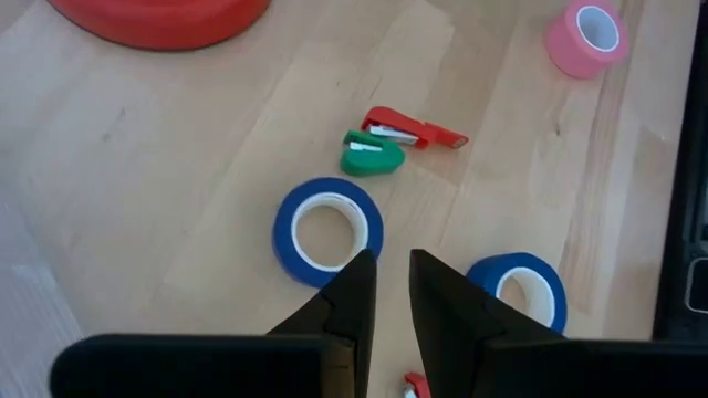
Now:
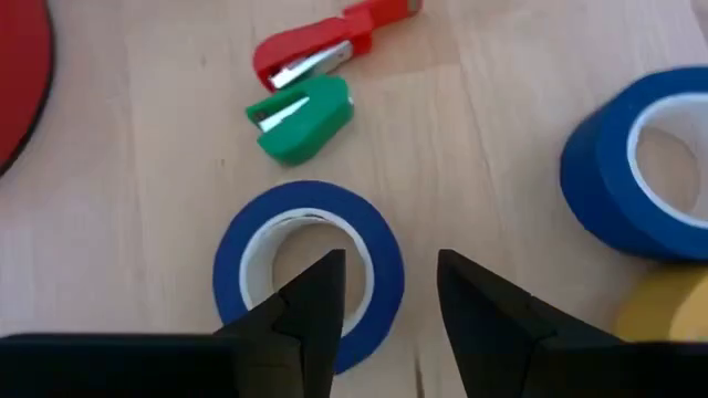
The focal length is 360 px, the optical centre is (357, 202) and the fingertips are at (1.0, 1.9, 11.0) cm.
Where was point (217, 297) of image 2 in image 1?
[276, 222]
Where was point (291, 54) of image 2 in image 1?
[389, 123]
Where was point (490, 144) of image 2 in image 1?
[448, 230]
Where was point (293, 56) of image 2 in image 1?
[389, 125]
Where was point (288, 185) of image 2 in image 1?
[348, 182]
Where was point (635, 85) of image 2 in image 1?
[521, 254]
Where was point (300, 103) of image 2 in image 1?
[376, 148]
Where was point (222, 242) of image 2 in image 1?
[295, 189]
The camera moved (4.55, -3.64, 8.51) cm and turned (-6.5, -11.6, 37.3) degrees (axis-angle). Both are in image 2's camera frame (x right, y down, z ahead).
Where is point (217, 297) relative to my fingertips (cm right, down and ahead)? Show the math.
Same point in image 1: (276, 222)
Lens distortion: small
With the camera's turn undone = (276, 222) rotated by (6.5, 11.6, -37.3) degrees = (361, 205)
Disparity in x = 361 − 217 = 144 px
Pixels from centre = 361 − 357 = 4 px
Depth = (focal length × move right − pixels from centre × move ahead) ÷ disparity = (360 × 4.55 − 4 × 8.51) ÷ 144 = (1638 − 34.04) ÷ 144 = 1603.96 ÷ 144 = 11.1 cm
Right of the camera = (x − centre x) × depth ÷ focal length = (217 − 357) × 11.1 ÷ 360 = -4.3 cm
Down from the camera = (y − centre y) × depth ÷ focal length = (297 − 202) × 11.1 ÷ 360 = 2.9 cm
From the fingertips = (right, down, depth) − fingertips = (-4.3, 2.9, 11.1) − (1.0, 1.9, 11.0) = (-5.3, 1.0, 0.1) cm
Between the fingers? no
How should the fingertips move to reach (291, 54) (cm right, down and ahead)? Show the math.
Same point in image 1: (389, 123)
Lens distortion: small
With the camera's turn undone = (389, 123) rotated by (6.5, 11.6, -37.3) degrees = (390, 52)
Disparity in x = 390 − 291 = 99 px
Pixels from centre = 390 − 357 = 33 px
Depth = (focal length × move right − pixels from centre × move ahead) ÷ disparity = (360 × 4.55 − 33 × 8.51) ÷ 99 = (1638 − 280.83) ÷ 99 = 1357.17 ÷ 99 = 13.7 cm
Right of the camera = (x − centre x) × depth ÷ focal length = (291 − 357) × 13.7 ÷ 360 = -2.5 cm
Down from the camera = (y − centre y) × depth ÷ focal length = (54 − 202) × 13.7 ÷ 360 = -5.6 cm
From the fingertips = (right, down, depth) − fingertips = (-2.5, -5.6, 13.7) − (1.0, 1.9, 11.0) = (-3.5, -7.5, 2.7) cm
Between the fingers? no
